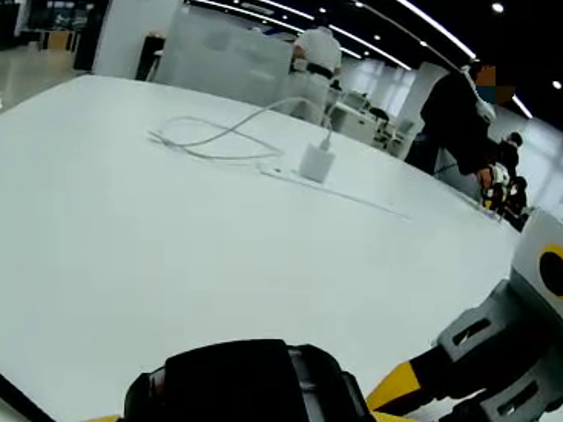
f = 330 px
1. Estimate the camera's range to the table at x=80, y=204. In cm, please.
About 24.9 cm.
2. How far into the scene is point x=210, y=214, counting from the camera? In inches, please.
About 12.3 in.
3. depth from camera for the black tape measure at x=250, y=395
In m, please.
About 0.072 m.
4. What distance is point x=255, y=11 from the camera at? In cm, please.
About 544.1 cm.
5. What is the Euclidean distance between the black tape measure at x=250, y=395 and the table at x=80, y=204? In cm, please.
About 25.1 cm.
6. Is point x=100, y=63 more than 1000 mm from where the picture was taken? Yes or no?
Yes.
